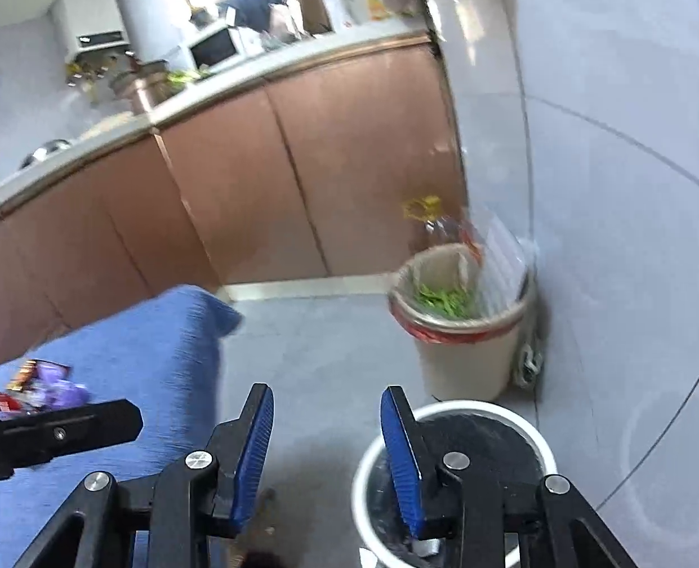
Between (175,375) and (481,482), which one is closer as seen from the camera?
(481,482)

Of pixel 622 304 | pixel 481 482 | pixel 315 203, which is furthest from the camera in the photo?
pixel 315 203

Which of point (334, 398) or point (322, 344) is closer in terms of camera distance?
point (334, 398)

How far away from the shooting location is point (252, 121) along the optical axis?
0.886m

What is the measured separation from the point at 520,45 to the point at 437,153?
1.321 feet

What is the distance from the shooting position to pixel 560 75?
1.059ft

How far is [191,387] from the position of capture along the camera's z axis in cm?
30.7

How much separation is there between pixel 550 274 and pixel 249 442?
62.7 centimetres

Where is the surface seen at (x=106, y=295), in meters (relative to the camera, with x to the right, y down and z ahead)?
(-0.670, 0.022, 0.793)

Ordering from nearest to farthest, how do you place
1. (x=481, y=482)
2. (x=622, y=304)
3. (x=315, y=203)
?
1. (x=481, y=482)
2. (x=622, y=304)
3. (x=315, y=203)

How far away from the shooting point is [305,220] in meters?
1.042

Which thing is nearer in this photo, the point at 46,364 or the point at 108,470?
the point at 108,470

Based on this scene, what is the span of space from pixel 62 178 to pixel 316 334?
88.1cm

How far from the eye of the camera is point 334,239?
3.477 feet

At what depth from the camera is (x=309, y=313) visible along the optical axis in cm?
115.5

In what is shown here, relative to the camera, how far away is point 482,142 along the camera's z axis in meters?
0.625

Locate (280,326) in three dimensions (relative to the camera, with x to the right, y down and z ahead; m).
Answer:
(-0.229, 0.140, 1.132)

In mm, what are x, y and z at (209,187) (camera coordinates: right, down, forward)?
(-451, -322, 1044)

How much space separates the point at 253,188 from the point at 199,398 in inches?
32.55

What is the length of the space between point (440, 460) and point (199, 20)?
183.2 centimetres

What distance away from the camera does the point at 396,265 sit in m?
1.058

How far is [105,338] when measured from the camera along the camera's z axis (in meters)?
0.401

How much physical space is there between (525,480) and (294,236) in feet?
3.029
